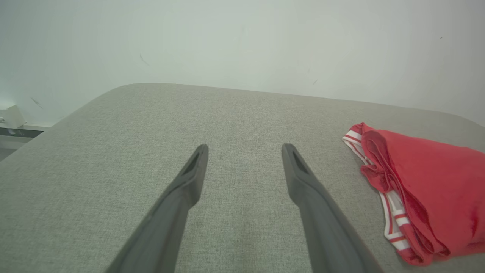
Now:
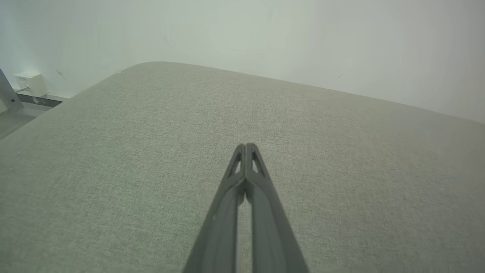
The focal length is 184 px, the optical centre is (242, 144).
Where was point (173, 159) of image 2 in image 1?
[157, 178]
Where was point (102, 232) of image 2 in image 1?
[91, 257]
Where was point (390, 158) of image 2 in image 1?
[360, 155]
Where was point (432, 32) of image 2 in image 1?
[391, 35]
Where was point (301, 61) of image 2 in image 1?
[275, 72]
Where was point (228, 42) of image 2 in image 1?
[205, 59]
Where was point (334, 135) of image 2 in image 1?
[308, 139]
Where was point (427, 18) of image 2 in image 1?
[384, 23]
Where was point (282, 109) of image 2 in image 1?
[258, 119]
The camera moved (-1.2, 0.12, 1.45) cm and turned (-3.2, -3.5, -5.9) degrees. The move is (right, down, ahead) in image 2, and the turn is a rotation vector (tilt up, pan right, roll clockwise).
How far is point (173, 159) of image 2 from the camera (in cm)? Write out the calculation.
In image 1: (157, 178)
Lens distortion: small
Corrected for the turn = (157, 178) rotated by (3.2, 3.5, 5.9) degrees = (168, 159)
Disparity in x = 168 - 173 = -5 px, too small to triangulate
Estimated depth ≈ 20.6 cm
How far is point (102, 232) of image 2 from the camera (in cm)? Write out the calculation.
In image 1: (91, 257)
Lens distortion: too large to triangulate
Estimated depth ≈ 14.8 cm
